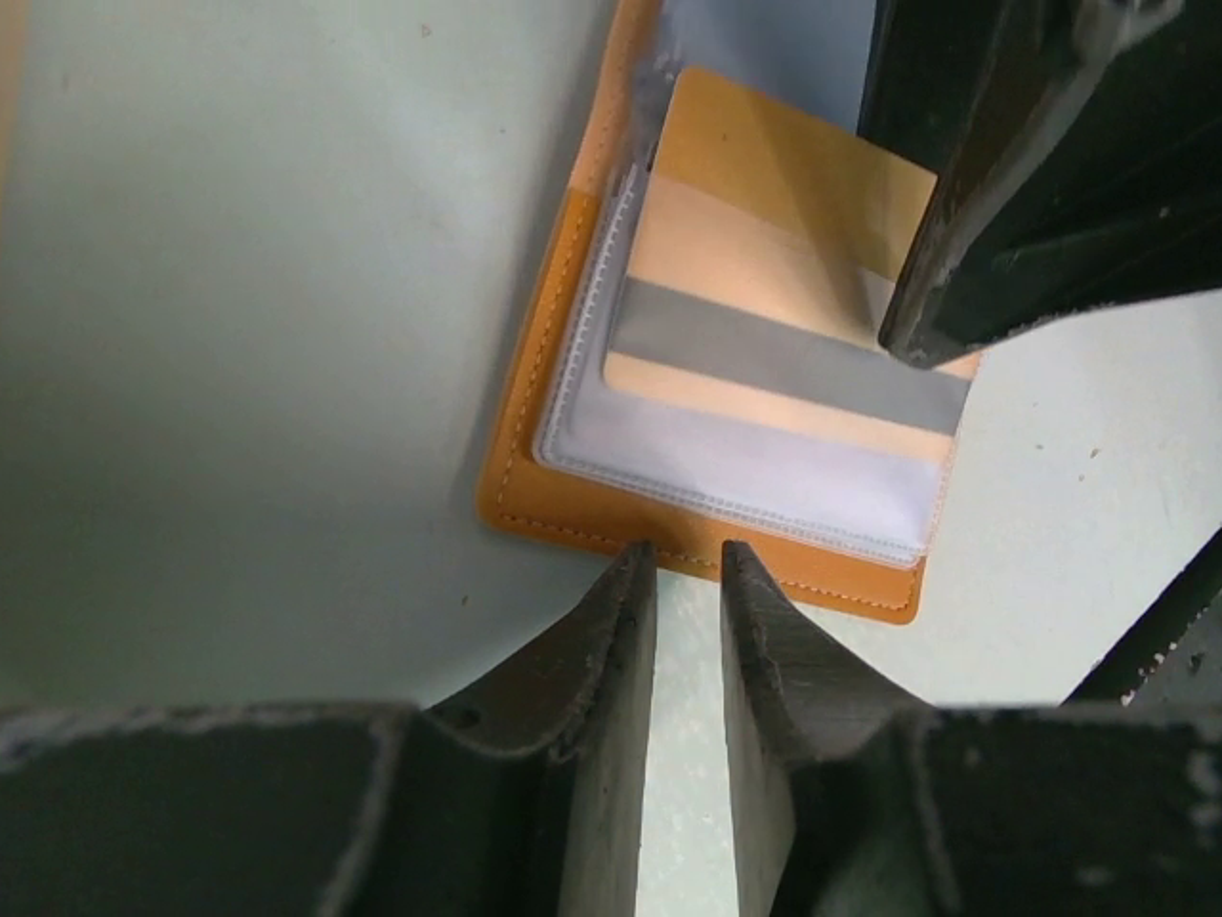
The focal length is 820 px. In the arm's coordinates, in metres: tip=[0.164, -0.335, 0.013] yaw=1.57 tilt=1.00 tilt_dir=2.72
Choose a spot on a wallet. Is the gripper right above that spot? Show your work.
Wallet: pixel (715, 419)
Going straight down, the gripper lands at: (675, 558)
Error right in the picture ≈ 0.005 m
Error up in the picture ≈ 0.026 m
Picture right, in the arm's axes = (cos(yaw), sin(yaw)) = (cos(1.57), sin(1.57)) = (0.001, 1.000)
Picture up, in the arm's axes = (-sin(yaw), cos(yaw)) = (-1.000, 0.001)
Move = error right · picture right + error up · picture up = 0.005 · (0.001, 1.000) + 0.026 · (-1.000, 0.001) = (-0.026, 0.005) m
New position = tip + move = (0.164, -0.335) + (-0.026, 0.005) = (0.138, -0.330) m
Length of the move = √((-0.026)² + 0.005²) = 0.026 m
Lined up (within 0.02 m)? 0.026 ≥ 0.02, so no
